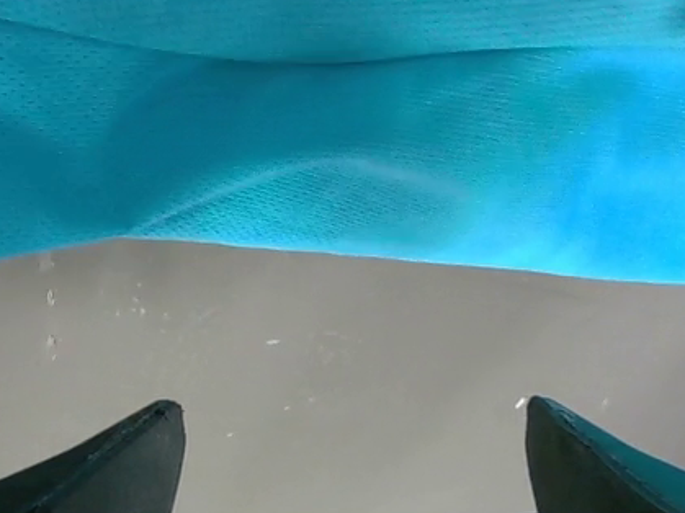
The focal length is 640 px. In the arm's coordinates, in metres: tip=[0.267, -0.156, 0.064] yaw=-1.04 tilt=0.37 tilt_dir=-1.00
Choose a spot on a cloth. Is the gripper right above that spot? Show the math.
Cloth: at (584, 107)
Where the gripper would land: (287, 272)
Error right in the picture ≈ 0.066 m
Error up in the picture ≈ 0.049 m
Picture right, in the arm's axes = (cos(yaw), sin(yaw)) = (cos(-1.04), sin(-1.04)) = (0.506, -0.862)
Picture up, in the arm's axes = (-sin(yaw), cos(yaw)) = (0.862, 0.506)
Move = error right * picture right + error up * picture up = 0.066 * (0.506, -0.862) + 0.049 * (0.862, 0.506) = (0.076, -0.032) m
Goal = tip + move = (0.267, -0.156) + (0.076, -0.032) = (0.343, -0.188) m
Length of the move = sqrt(0.076^2 + (-0.032)^2) = 0.082 m
Lined up (within 0.02 m)? 0.082 >= 0.02, so no
